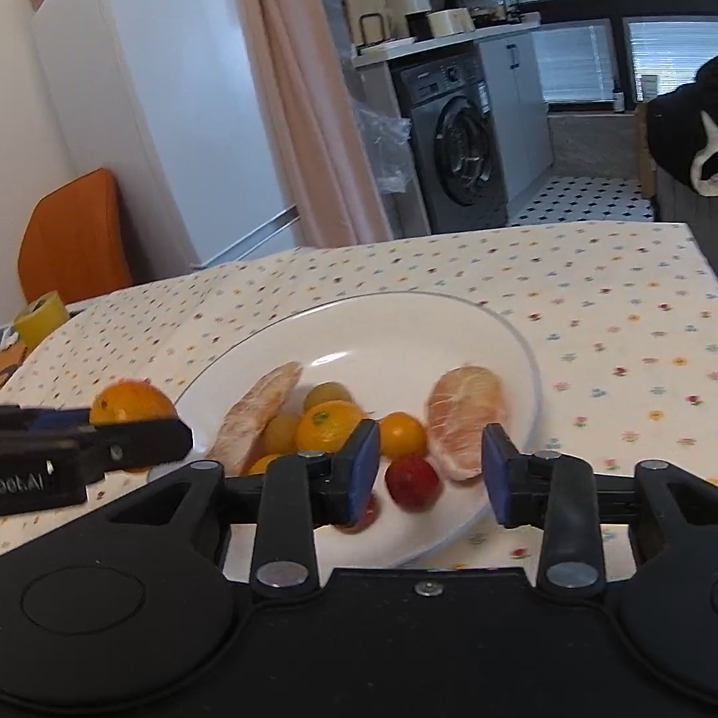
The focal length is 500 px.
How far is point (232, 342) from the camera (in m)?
0.39
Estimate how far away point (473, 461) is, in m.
0.20
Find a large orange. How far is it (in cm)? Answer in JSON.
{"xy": [132, 404], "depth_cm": 17.2}
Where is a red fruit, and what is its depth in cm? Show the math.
Location: (412, 481)
Edges: (389, 495), (436, 472)
Span in pixels = sqrt((436 - 389)^2 + (495 - 472)^2) = 52 px
Physical span ≈ 2.3 cm
Distance = focal length * physical span / span in pixels = 500 * 2.3 / 52 = 22.1 cm
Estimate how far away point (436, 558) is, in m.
0.19
